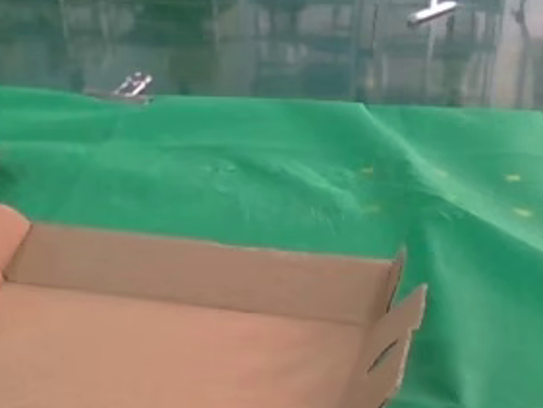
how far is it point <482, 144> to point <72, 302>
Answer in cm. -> 37 cm
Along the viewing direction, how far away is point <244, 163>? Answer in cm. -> 61 cm
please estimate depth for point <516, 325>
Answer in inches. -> 16 in
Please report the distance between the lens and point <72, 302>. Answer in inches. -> 17 in
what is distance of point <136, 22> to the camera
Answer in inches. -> 149 in
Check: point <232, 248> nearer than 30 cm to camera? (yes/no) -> no
